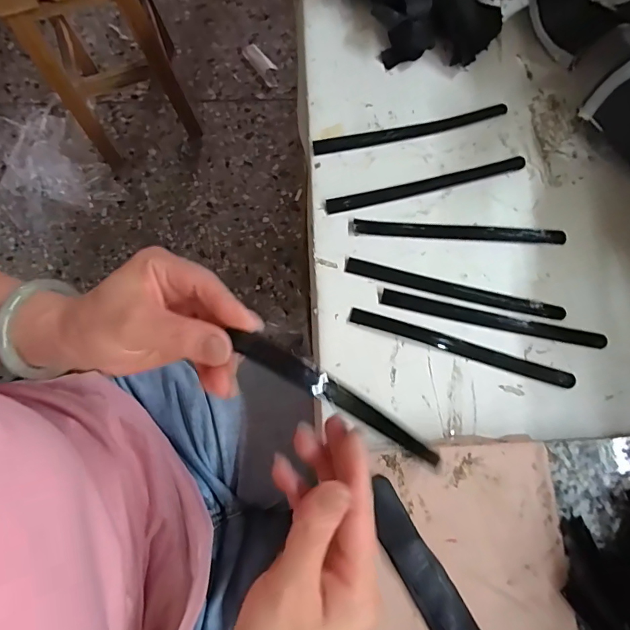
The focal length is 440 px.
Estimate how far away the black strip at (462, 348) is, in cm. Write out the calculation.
Edge pixels: (349, 314), (575, 384)
Physical size ≈ 18.8 cm
Apparent size = √((575 - 349)² + (384 - 314)²) = 237 px
Distance = focal length × physical size / apparent size = 440 × 18.8 / 237 = 34.9 cm
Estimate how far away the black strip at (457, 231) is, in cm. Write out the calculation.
Edge pixels: (349, 226), (566, 237)
Physical size ≈ 18.5 cm
Apparent size = √((566 - 349)² + (237 - 226)²) = 217 px
Distance = focal length × physical size / apparent size = 440 × 18.5 / 217 = 37.5 cm
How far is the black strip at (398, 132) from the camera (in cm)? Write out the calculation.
Edge pixels: (313, 150), (506, 111)
Physical size ≈ 17.8 cm
Apparent size = √((506 - 313)² + (150 - 111)²) = 197 px
Distance = focal length × physical size / apparent size = 440 × 17.8 / 197 = 39.8 cm
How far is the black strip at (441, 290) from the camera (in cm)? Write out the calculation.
Edge pixels: (345, 264), (565, 317)
Physical size ≈ 18.6 cm
Apparent size = √((565 - 345)² + (317 - 264)²) = 226 px
Distance = focal length × physical size / apparent size = 440 × 18.6 / 226 = 36.2 cm
